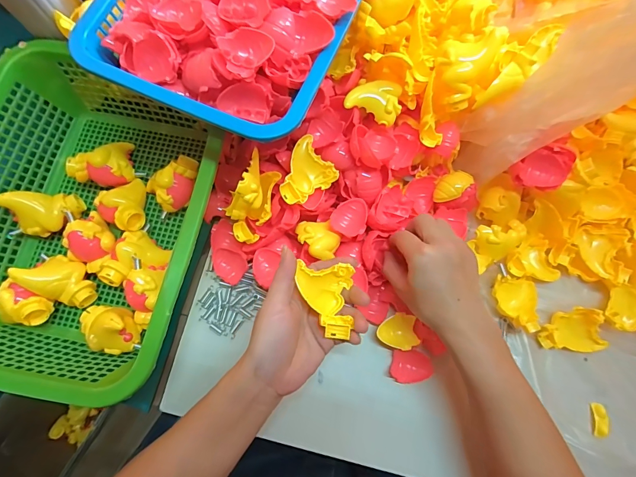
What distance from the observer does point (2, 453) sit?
2.652 feet

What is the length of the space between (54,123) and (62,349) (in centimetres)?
27.6

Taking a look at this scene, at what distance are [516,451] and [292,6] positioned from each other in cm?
44.1

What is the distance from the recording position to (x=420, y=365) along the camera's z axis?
0.38 metres

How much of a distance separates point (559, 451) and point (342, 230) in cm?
27.4

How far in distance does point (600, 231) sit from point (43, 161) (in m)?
0.68

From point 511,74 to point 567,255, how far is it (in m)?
0.21

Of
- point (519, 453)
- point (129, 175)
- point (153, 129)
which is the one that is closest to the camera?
point (519, 453)

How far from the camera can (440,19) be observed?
36.1 centimetres

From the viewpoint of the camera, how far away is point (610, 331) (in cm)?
38.9

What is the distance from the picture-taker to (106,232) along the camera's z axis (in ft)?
1.26

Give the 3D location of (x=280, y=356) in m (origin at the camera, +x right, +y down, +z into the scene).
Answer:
(-0.031, 0.098, 0.281)

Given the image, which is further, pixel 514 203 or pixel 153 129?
pixel 153 129

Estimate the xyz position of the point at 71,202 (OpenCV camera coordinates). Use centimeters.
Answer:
(-29.2, -4.3, 40.2)

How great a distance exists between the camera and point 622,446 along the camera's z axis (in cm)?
35.8

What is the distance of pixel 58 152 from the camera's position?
434 millimetres

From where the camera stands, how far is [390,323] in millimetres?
388

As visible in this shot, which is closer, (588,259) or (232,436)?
(232,436)

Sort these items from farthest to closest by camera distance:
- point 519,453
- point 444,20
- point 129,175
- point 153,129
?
point 153,129, point 129,175, point 444,20, point 519,453

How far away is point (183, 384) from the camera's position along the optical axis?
379 millimetres

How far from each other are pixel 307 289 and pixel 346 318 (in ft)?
0.15

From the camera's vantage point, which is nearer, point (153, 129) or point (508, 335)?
point (508, 335)

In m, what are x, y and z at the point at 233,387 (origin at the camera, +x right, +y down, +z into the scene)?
(-0.071, 0.125, 0.284)
